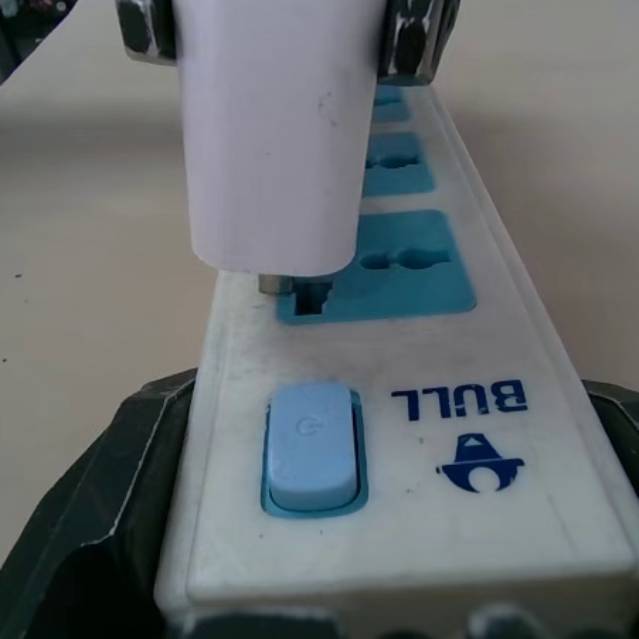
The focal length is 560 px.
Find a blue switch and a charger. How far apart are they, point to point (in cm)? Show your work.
Blue switch: at (309, 448), depth ≈ 6.9 cm
Charger: at (267, 138), depth ≈ 7.0 cm
Offset across the image ≈ 3.9 cm
Depth offset = 7.0 − 6.9 = 0.1 cm
Distance = √(offset across the image² + depth offset²) = √(3.9² + 0.1²) = 3.9 cm
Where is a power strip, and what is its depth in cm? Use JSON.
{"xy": [455, 462], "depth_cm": 6.9}
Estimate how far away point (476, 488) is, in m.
0.07
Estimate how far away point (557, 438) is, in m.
0.07
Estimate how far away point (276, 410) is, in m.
0.07
